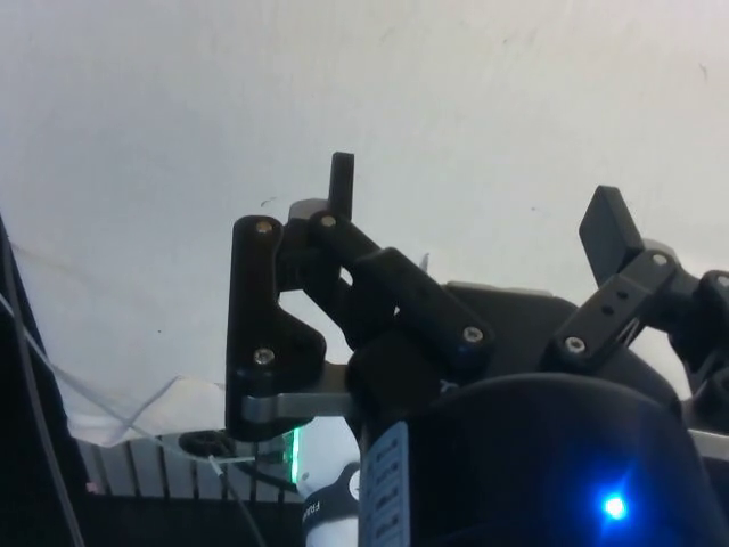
Prompt: what is distance of the point at (x=680, y=80) to the camera
Report lengths in centimeters. No need to be exact. Digits only.
Response: 51

Prompt: The point at (x=54, y=26) and the point at (x=293, y=121): distance? Report lengths in centimeters. No need to be exact. Digits only.
Response: 18

Prompt: For this image, determine the depth of the point at (x=460, y=35). Report lengths in centimeters. No need to be exact. Digits only.
Response: 49

Prompt: how far the point at (x=460, y=35) from the point at (x=273, y=492)
Report lengths in centimeters. No need to be exact. Digits only.
Response: 73

